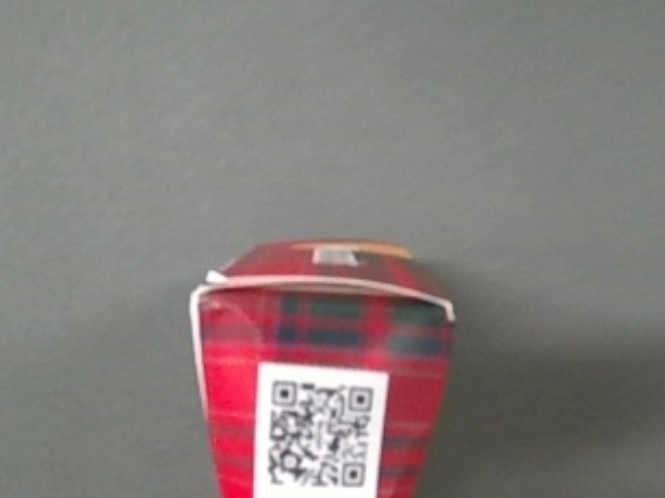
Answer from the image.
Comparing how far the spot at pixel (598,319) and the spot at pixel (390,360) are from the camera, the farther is the spot at pixel (598,319).
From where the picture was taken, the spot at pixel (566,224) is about 0.259 m away.
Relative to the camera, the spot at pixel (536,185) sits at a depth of 0.260 m.
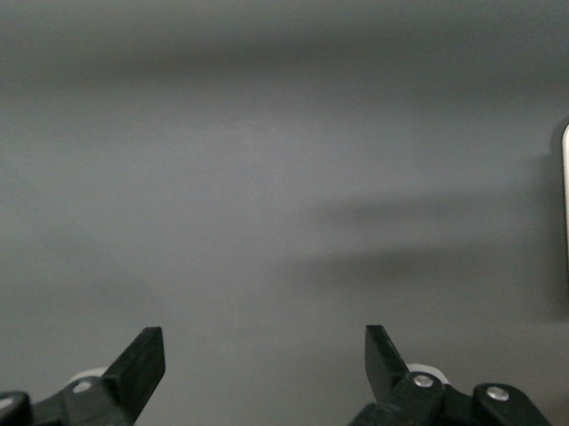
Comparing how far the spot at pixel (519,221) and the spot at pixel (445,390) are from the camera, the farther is the spot at pixel (519,221).
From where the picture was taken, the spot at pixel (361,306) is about 0.480 m away.
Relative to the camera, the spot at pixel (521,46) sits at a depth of 0.404 m.
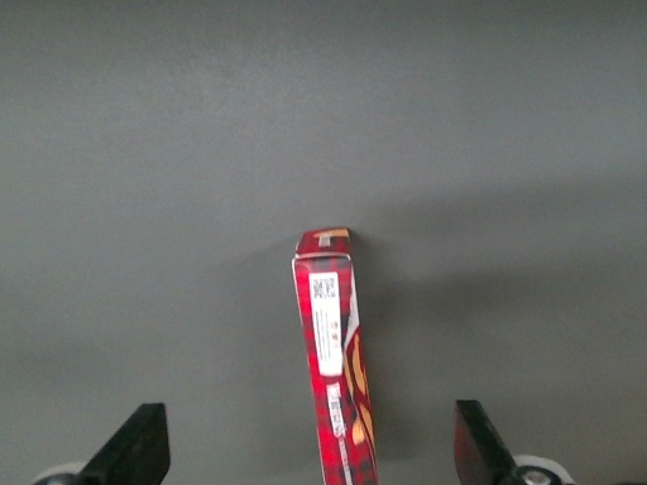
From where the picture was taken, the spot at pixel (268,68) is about 0.409 m away.
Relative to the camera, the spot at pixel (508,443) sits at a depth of 0.473 m.
